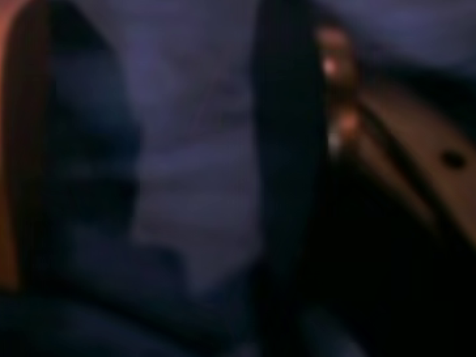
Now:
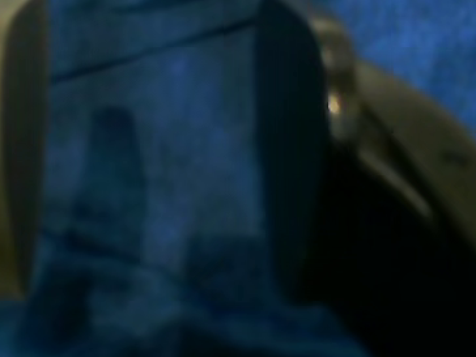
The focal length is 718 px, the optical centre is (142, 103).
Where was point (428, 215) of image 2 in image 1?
on the gripper
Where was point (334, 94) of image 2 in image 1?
on the gripper
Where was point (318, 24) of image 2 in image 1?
on the gripper
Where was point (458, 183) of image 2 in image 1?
on the gripper
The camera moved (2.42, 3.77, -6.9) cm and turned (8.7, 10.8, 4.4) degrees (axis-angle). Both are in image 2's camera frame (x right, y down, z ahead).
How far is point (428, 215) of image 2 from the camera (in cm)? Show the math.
Match in image 1: it moves with the camera, so can't triangulate
Depth by eye ≈ 7.3 cm
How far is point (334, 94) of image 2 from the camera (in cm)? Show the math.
Match in image 1: it moves with the camera, so can't triangulate
Depth by eye ≈ 8.8 cm
